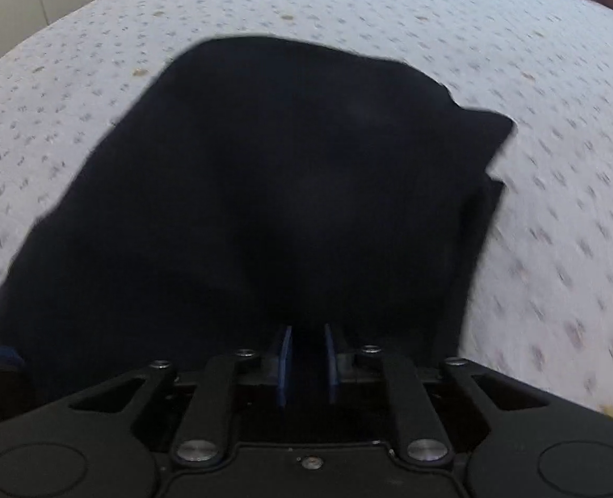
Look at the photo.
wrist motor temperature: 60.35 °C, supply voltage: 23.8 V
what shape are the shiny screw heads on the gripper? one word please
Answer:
round
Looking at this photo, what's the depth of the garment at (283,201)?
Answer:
14.5 cm
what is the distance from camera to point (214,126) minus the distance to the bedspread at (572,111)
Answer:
-18.4 cm
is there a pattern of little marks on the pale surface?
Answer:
yes, the pale surface is dotted with little marks.
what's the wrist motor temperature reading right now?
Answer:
the wrist motor temperature is 60.35 °C.
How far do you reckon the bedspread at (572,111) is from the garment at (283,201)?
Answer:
39.1 cm
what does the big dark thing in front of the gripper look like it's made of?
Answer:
it looks like it's made of fabric.
